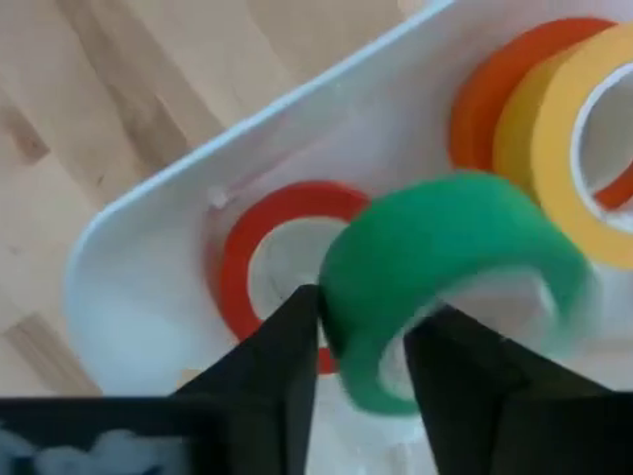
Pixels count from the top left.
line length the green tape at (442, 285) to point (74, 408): 61mm
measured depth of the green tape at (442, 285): 78mm
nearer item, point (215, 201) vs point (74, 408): point (74, 408)
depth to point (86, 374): 173mm
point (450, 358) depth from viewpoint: 78mm
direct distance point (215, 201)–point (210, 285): 31mm
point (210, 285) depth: 158mm
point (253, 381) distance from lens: 61mm
